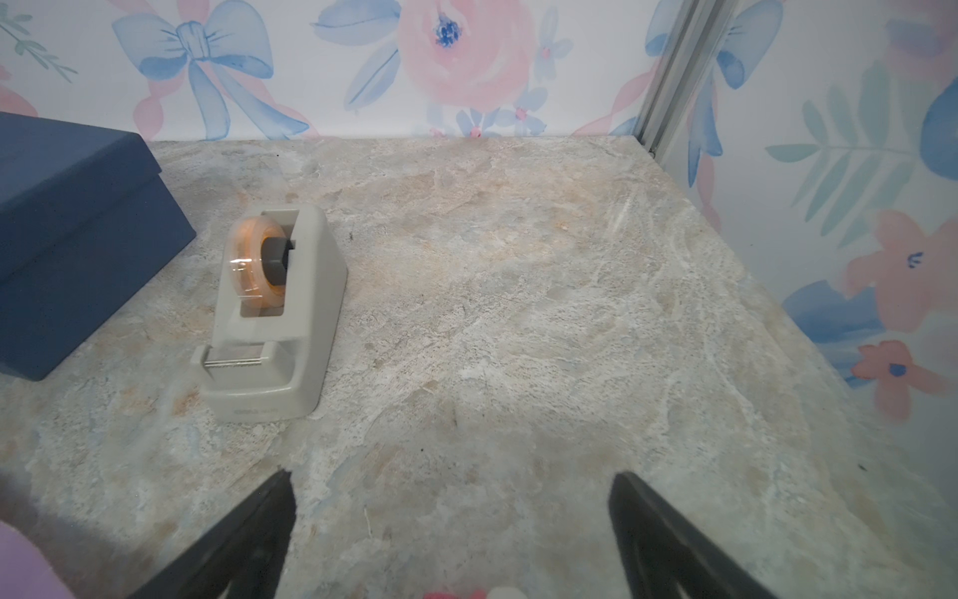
(1) Tell me how far the end effector's fingertips are from the navy-blue cardboard gift box @ (95,225). Give it in meters. Answer in a sentence.
Solution: The Euclidean distance from the gripper fingertips to the navy-blue cardboard gift box @ (95,225) is 0.262 meters.
